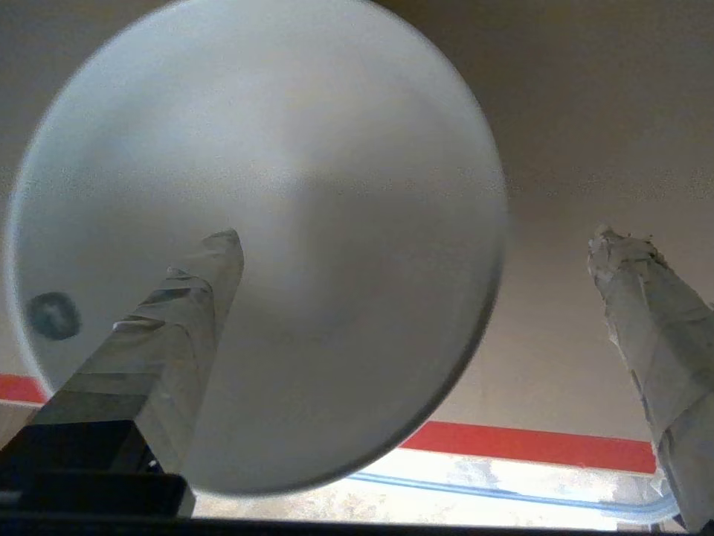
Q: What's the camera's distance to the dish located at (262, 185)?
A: Around 160 mm.
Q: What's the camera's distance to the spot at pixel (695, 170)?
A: Around 154 mm.
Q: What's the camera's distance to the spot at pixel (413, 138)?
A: Around 135 mm.
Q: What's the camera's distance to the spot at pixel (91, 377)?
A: Around 83 mm.
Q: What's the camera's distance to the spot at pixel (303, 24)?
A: Around 132 mm.
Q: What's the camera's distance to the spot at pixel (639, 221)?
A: Around 154 mm.
